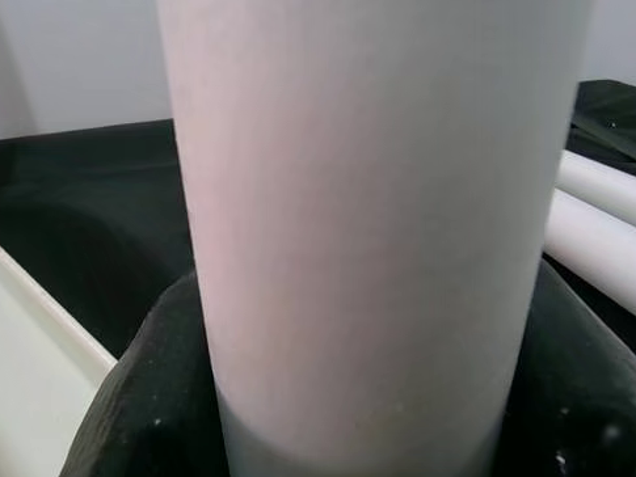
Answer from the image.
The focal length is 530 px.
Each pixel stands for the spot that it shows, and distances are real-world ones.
Going straight from point <230, 475> to point <28, 302> covers 23.8 centimetres.
The camera is separated from point <578, 343> by 6.2 centimetres.
Seen from the camera, of point <28, 302> and point <245, 215> the further one is point <28, 302>.
A string stretched from point <550, 13> to point <245, 215> would measure 3.2 centimetres.
From the lens, point <592, 125> is about 45.6 centimetres away.
The range from the camera to point <550, 13> is 4.4 centimetres.
